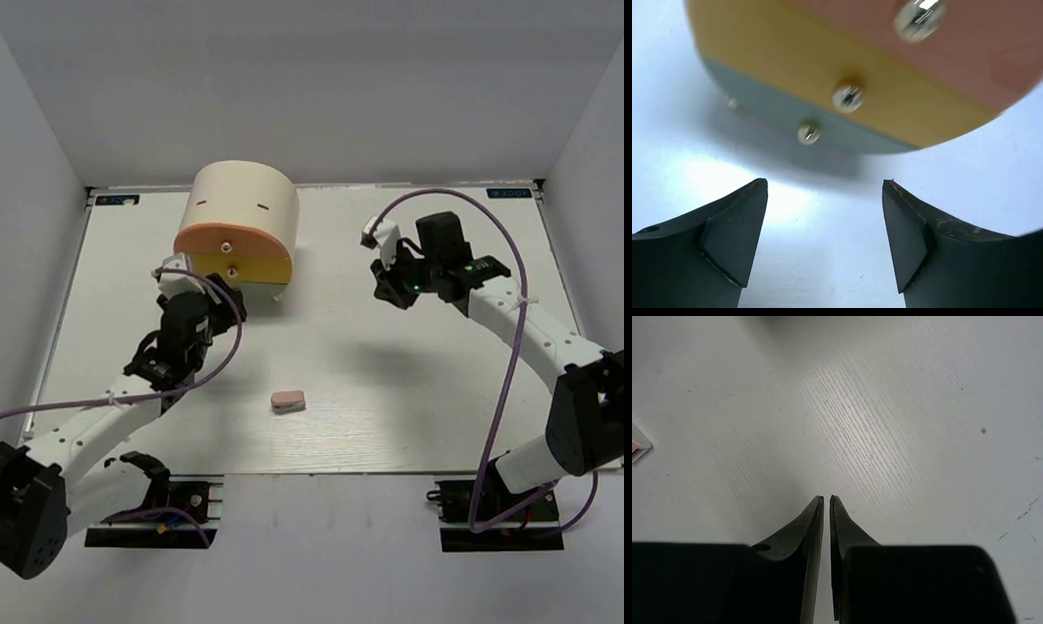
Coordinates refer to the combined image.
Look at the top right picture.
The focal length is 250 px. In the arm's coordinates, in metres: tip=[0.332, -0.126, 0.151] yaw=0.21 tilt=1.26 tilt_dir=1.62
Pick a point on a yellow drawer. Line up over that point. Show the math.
Yellow drawer: at (792, 70)
Going straight down, the gripper lands at: (770, 211)
Offset right in the picture ~ -0.024 m (as if seen from straight overhead; perspective puts the point's pixel right of the landing spot)
Offset up in the picture ~ 0.074 m
Picture right, in the arm's axes = (cos(yaw), sin(yaw)) = (cos(0.21), sin(0.21)) = (0.978, 0.208)
Picture up, in the arm's axes = (-sin(yaw), cos(yaw)) = (-0.208, 0.978)
Move = offset right * picture right + offset up * picture up = -0.024 * (0.978, 0.208) + 0.074 * (-0.208, 0.978) = (-0.039, 0.067) m
New position = tip + move = (0.332, -0.126) + (-0.039, 0.067) = (0.293, -0.059) m
Distance to move = sqrt((-0.039)**2 + 0.067**2) = 0.078 m
Already lined up (within 0.02 m)? 0.078 >= 0.02, so no
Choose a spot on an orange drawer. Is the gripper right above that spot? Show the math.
Orange drawer: at (966, 45)
Going straight down, the gripper lands at: (770, 211)
Offset right in the picture ~ 0.046 m
Offset up in the picture ~ 0.062 m
Picture right, in the arm's axes = (cos(yaw), sin(yaw)) = (cos(0.21), sin(0.21)) = (0.978, 0.208)
Picture up, in the arm's axes = (-sin(yaw), cos(yaw)) = (-0.208, 0.978)
Move = offset right * picture right + offset up * picture up = 0.046 * (0.978, 0.208) + 0.062 * (-0.208, 0.978) = (0.032, 0.070) m
New position = tip + move = (0.332, -0.126) + (0.032, 0.070) = (0.364, -0.056) m
Distance to move = sqrt(0.032**2 + 0.070**2) = 0.077 m
Lined up (within 0.02 m)? 0.077 >= 0.02, so no
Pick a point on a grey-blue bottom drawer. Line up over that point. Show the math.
Grey-blue bottom drawer: at (760, 109)
Going straight down, the gripper lands at: (770, 211)
Offset right in the picture ~ -0.031 m
Offset up in the picture ~ 0.084 m
Picture right, in the arm's axes = (cos(yaw), sin(yaw)) = (cos(0.21), sin(0.21)) = (0.978, 0.208)
Picture up, in the arm's axes = (-sin(yaw), cos(yaw)) = (-0.208, 0.978)
Move = offset right * picture right + offset up * picture up = -0.031 * (0.978, 0.208) + 0.084 * (-0.208, 0.978) = (-0.048, 0.076) m
New position = tip + move = (0.332, -0.126) + (-0.048, 0.076) = (0.284, -0.050) m
Distance to move = sqrt((-0.048)**2 + 0.076**2) = 0.090 m
Already lined up (within 0.02 m)? 0.090 >= 0.02, so no
